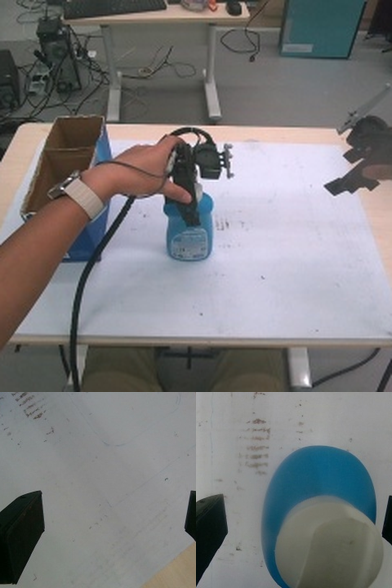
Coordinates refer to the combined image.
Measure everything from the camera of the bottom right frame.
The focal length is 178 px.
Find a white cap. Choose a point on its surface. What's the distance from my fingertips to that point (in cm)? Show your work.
Where the fingertips would meet: pixel (301, 502), depth: about 11.4 cm
White cap: pixel (330, 540), depth: about 4.4 cm
Forward = object depth - fingertip depth = 4.4 - 11.4 = -7.0 cm
Right of the fingertips: about 0.1 cm
Down from the fingertips: about 0.5 cm
Total distance = sqrt(forward^2 + right^2 + down^2) = sqrt((-7.0)^2 + 0.1^2 + 0.5^2) = 7.0 cm
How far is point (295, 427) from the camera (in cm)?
22.7
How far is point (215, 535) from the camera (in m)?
0.086
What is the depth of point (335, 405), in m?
0.220
